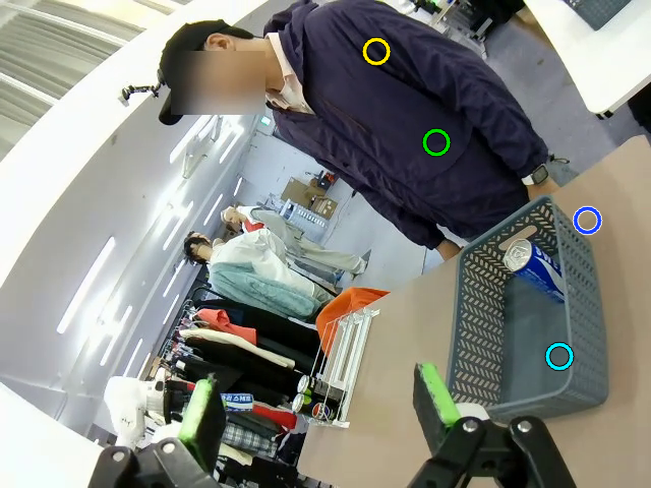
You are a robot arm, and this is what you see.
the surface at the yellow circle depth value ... 54.8 cm
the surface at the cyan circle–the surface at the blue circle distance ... 22.9 cm
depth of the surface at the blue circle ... 50.0 cm
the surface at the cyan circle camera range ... 45.0 cm
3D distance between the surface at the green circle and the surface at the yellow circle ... 19.5 cm
